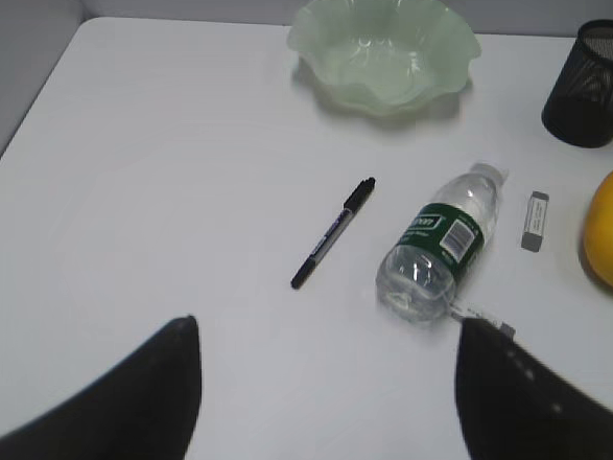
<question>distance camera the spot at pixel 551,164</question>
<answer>~20.5 in</answer>
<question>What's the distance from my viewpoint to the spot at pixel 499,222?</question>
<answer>~18.6 in</answer>
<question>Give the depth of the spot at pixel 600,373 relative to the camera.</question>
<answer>~15.1 in</answer>
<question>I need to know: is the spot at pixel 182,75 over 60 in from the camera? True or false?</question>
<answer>false</answer>
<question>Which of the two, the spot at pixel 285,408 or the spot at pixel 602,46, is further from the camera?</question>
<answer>the spot at pixel 602,46</answer>
